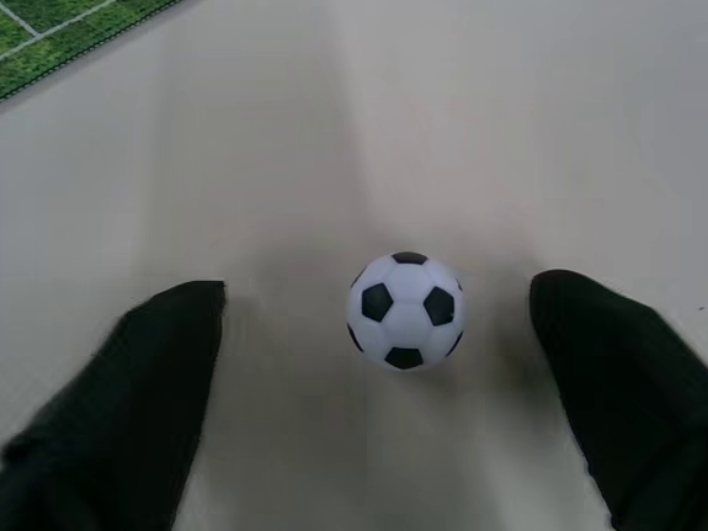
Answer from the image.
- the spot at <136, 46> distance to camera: 144 mm
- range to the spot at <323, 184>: 121 mm
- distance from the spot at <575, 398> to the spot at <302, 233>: 66 mm
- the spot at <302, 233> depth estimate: 113 mm
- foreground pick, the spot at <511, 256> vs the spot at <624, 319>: the spot at <624, 319>
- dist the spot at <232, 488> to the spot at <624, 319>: 70 mm
